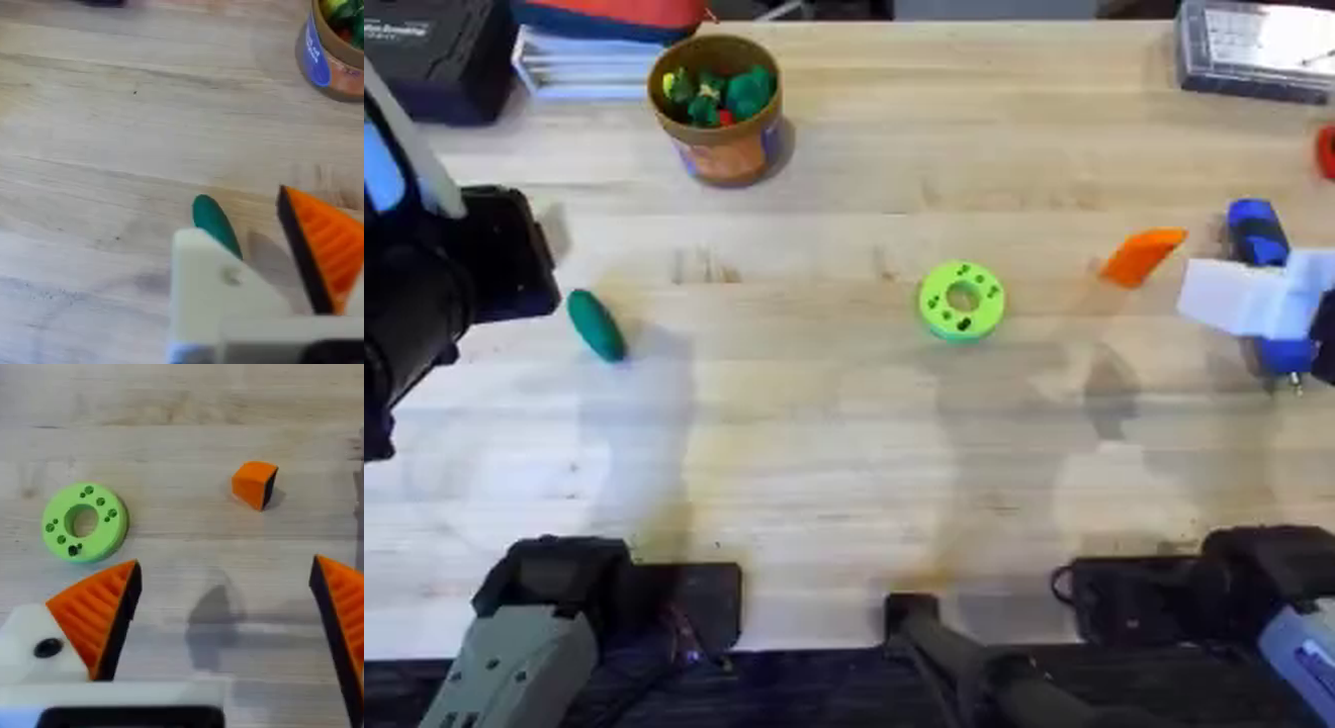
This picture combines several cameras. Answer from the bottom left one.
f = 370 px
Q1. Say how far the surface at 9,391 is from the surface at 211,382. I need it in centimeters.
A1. Around 25.0 cm, point to point.

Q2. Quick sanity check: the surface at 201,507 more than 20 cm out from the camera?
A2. Yes.

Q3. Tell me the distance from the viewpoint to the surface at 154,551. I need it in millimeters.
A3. Approximately 413 mm.

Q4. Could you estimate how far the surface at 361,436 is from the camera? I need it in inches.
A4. The camera is 15.9 in from the surface at 361,436.

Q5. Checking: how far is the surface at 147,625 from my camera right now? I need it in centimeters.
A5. I'd say 39.9 cm.

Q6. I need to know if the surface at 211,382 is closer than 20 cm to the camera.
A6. No.

